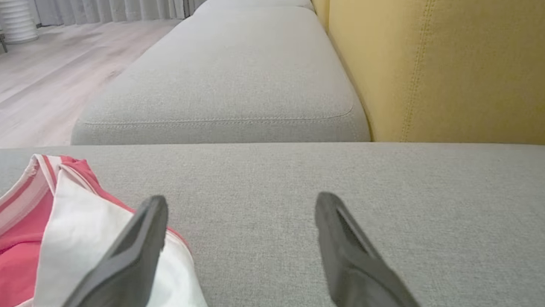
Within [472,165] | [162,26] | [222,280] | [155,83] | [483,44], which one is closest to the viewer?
[222,280]

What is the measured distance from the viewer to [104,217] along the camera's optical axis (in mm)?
204

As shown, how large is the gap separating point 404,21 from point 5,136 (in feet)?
5.029

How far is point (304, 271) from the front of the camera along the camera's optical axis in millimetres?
269

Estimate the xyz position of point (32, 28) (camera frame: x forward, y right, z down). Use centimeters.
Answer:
(308.5, -212.0, -111.0)

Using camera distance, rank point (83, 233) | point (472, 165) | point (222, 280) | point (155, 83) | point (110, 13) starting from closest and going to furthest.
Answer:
point (83, 233), point (222, 280), point (472, 165), point (155, 83), point (110, 13)

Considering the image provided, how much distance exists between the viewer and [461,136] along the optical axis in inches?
22.58

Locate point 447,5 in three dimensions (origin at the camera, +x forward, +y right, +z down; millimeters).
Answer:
(502, 223, -189)

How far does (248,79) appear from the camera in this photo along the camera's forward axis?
0.727 m

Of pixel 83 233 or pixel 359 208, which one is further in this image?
pixel 359 208

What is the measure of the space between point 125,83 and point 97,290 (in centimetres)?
74.8

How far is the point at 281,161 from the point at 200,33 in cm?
82.6

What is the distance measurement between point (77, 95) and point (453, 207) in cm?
188.1

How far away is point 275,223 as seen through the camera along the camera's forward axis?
0.313m

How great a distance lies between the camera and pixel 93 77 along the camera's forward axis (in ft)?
6.667

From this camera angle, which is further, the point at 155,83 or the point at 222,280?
the point at 155,83

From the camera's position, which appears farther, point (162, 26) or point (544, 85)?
point (162, 26)

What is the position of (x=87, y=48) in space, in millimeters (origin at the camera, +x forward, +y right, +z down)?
(2729, -1420, -812)

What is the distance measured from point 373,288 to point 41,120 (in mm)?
1788

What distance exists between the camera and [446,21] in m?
0.509

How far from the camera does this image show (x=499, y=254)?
28.8 centimetres

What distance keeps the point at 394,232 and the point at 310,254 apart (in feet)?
0.248

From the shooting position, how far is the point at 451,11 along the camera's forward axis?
1.652 feet
